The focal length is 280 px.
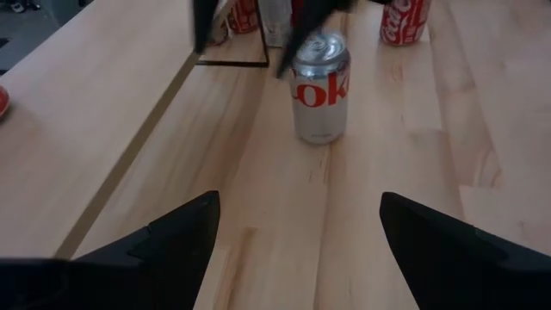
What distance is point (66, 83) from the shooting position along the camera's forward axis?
25.4 cm

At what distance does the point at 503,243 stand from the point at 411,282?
0.102 feet

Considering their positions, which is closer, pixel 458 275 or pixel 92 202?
pixel 458 275

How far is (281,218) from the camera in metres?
0.303

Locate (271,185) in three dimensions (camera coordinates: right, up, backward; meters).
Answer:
(-0.007, -0.033, -0.328)

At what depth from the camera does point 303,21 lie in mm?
176

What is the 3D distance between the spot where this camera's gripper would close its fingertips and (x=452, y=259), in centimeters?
5.3

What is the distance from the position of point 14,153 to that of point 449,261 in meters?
0.279

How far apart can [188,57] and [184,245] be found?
0.717ft

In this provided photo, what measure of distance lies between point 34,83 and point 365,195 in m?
0.347

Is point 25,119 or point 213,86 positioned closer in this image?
point 25,119

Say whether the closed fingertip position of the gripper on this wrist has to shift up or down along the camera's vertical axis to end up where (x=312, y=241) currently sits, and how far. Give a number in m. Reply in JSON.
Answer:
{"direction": "down", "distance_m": 0.066}

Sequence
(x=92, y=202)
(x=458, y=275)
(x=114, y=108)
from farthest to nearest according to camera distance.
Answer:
(x=114, y=108) → (x=92, y=202) → (x=458, y=275)

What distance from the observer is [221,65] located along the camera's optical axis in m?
0.482

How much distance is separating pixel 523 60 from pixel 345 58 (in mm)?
312

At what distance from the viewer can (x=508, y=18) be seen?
0.451 m

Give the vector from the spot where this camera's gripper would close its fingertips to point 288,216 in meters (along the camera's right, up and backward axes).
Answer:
(0.002, -0.045, -0.193)

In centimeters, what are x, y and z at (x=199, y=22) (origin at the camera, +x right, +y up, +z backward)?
(-5.2, 9.0, -18.5)

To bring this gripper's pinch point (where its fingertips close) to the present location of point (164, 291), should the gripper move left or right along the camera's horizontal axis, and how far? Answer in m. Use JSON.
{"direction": "left", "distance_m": 0.037}

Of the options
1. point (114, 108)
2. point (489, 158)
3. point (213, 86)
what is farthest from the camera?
point (213, 86)

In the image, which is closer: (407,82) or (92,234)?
(92,234)

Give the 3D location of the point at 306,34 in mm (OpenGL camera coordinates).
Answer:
(19, 79, -178)

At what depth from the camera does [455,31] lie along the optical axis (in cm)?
45.1

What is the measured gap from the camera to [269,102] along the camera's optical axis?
1.354 ft

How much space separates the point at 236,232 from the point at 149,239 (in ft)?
0.789

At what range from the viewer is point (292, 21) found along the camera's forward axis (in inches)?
18.50

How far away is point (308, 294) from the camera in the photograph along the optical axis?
255 millimetres
